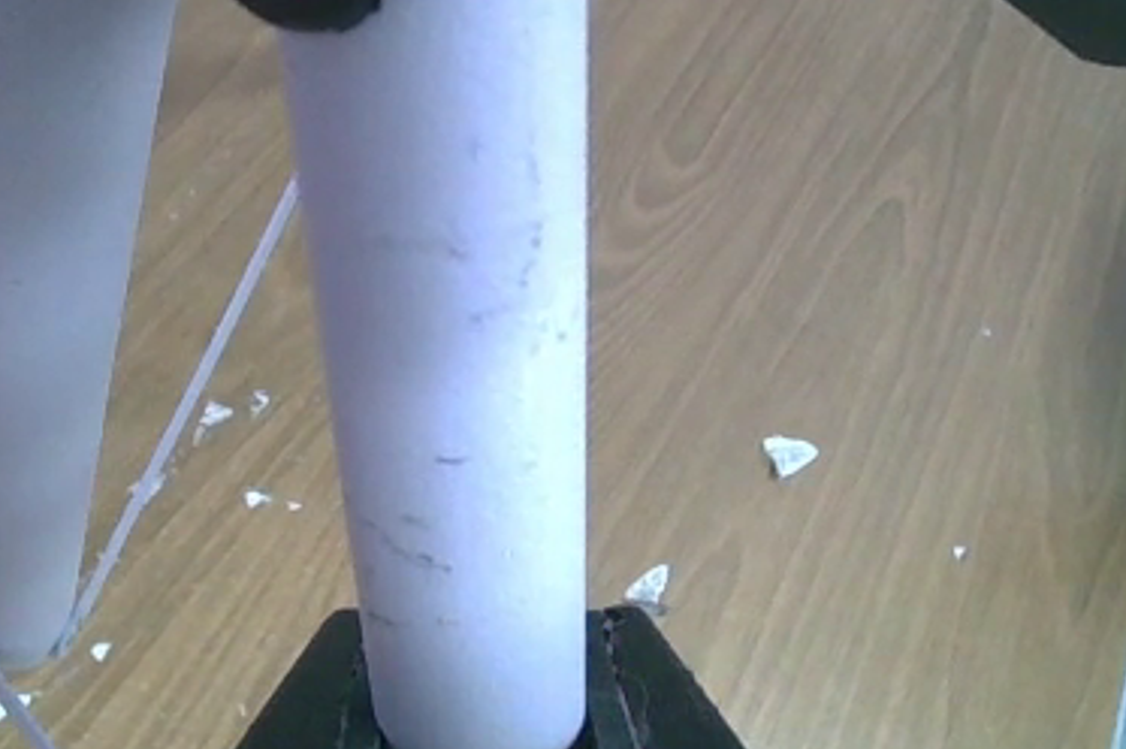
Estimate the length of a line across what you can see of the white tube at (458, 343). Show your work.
Physical size ≈ 1.4 cm
Endpoints: (325, 343), (585, 344)
Size in the image = sqrt((585 - 325)^2 + (344 - 343)^2) = 260 px
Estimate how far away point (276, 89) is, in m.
0.353
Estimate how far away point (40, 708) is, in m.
0.253
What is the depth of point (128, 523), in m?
0.277
